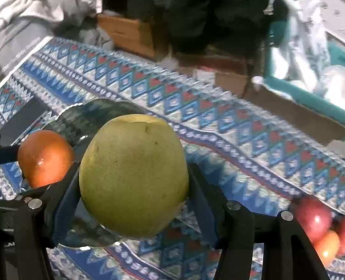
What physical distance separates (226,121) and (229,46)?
537mm

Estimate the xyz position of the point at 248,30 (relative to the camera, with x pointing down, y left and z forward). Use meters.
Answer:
(-0.304, -0.238, 0.475)

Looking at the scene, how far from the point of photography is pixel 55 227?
0.207 ft

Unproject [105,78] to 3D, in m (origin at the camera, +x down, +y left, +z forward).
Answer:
(-0.128, 0.137, 0.378)

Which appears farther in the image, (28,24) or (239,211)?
(28,24)

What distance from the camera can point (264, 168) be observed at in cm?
28.5

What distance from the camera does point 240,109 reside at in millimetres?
306

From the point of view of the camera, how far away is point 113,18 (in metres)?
0.735

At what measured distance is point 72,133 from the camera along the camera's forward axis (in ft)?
1.030

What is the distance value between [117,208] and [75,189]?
0.027 m

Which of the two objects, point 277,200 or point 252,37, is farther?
point 252,37

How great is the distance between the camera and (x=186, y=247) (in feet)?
0.763

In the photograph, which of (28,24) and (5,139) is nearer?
(5,139)

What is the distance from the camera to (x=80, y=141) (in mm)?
312

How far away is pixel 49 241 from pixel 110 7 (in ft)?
3.408

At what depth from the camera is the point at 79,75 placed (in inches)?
15.20

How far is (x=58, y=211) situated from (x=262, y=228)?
0.088 m
